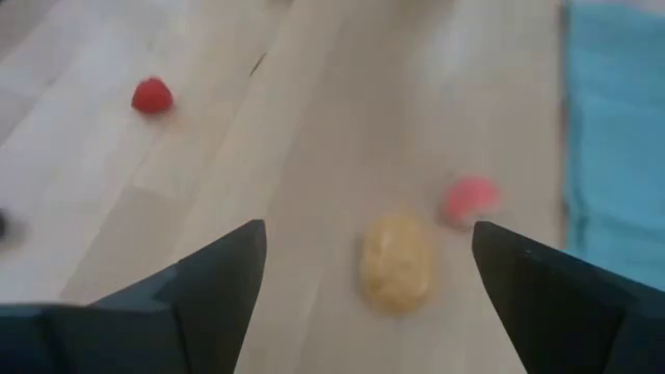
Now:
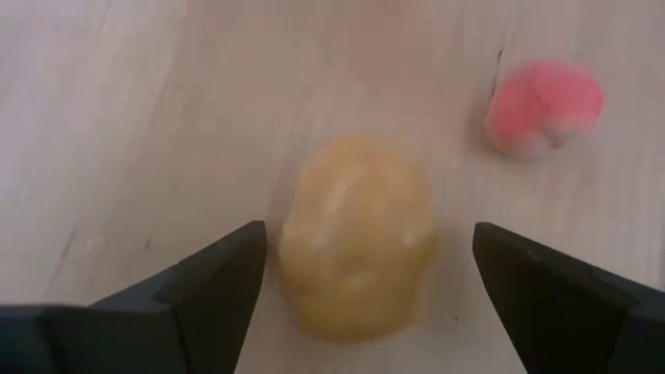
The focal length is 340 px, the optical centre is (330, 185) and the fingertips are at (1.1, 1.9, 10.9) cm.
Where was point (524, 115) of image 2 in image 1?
[463, 204]
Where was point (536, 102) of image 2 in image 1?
[469, 197]
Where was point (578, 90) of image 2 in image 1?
[488, 191]
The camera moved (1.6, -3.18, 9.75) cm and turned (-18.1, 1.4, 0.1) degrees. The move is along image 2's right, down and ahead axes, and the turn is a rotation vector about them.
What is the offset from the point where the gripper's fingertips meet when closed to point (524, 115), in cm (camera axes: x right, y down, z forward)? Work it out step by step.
In image 1: (463, 204)
Lens distortion: small
With the camera's turn undone = (463, 204) rotated by (18.1, -1.4, -0.1) degrees = (458, 95)
Shift in x = 458 - 524 = -66 px
Pixels from centre = 458 - 330 = 128 px
Depth = (focal length * move right - pixels from centre * move ahead) / shift = (340 * 1.6 - 128 * 9.75) / (-66) = (544 - 1248) / (-66) = -704 / (-66) = 10.7 cm
Right of the camera = (x - centre x) * depth / focal length = (524 - 330) * 10.7 / 340 = 6.1 cm
Down from the camera = (y - centre y) * depth / focal length = (115 - 185) * 10.7 / 340 = -2.2 cm
From the fingertips = (right, down, depth) - fingertips = (6.1, -2.2, 10.7) - (1.1, 1.9, 10.9) = (5.0, -4.1, -0.2) cm
Is that point where the fingertips would close? no
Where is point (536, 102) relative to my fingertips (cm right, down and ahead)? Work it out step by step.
In image 1: (469, 197)
Lens distortion: small
With the camera's turn undone = (469, 197) rotated by (18.1, -1.4, -0.1) degrees = (465, 87)
Shift in x = 465 - 536 = -71 px
Pixels from centre = 465 - 330 = 135 px
Depth = (focal length * move right - pixels from centre * move ahead) / shift = (340 * 1.6 - 135 * 9.75) / (-71) = (544 - 1316.25) / (-71) = -772.25 / (-71) = 10.9 cm
Right of the camera = (x - centre x) * depth / focal length = (536 - 330) * 10.9 / 340 = 6.6 cm
Down from the camera = (y - centre y) * depth / focal length = (102 - 185) * 10.9 / 340 = -2.7 cm
From the fingertips = (right, down, depth) - fingertips = (6.6, -2.7, 10.9) - (1.1, 1.9, 10.9) = (5.5, -4.6, 0.0) cm
Is that point where the fingertips would close? no
